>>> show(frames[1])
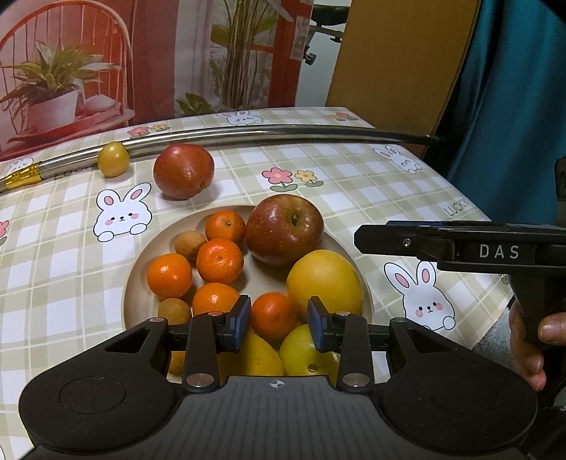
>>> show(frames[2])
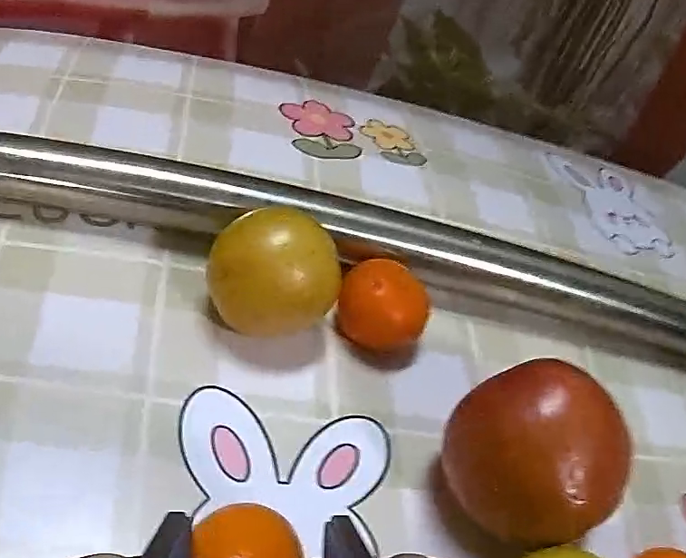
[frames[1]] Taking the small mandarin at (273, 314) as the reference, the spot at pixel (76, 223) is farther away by 0.068 metres.
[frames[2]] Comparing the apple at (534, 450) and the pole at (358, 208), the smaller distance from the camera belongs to the apple.
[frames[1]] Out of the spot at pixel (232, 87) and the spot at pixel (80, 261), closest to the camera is the spot at pixel (80, 261).
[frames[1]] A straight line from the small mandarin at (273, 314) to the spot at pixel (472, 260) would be 0.127 metres long.
